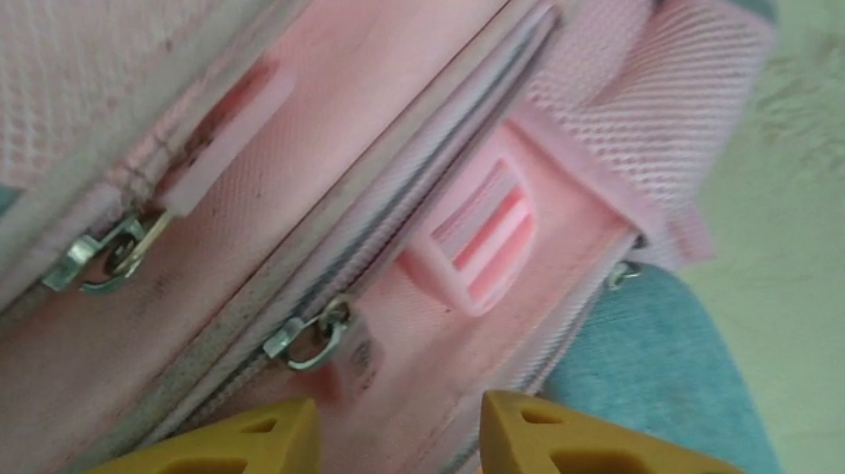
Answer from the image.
Starting at the camera, which would the arm touch after the longer straight move, the metal zip slider at (x=125, y=246) or the green-tinted trim strip at (x=762, y=4)?

the green-tinted trim strip

Imagine a barrier running down the right edge of the frame. Which would be nearer to it sideways, the green-tinted trim strip at (x=762, y=4) or the metal zip slider at (x=125, y=246)?

the green-tinted trim strip

In which direction, rightward or leftward from the camera, would a sideways sweep of the metal zip slider at (x=125, y=246) bring it into contact with the green-tinted trim strip at (x=762, y=4)?

rightward

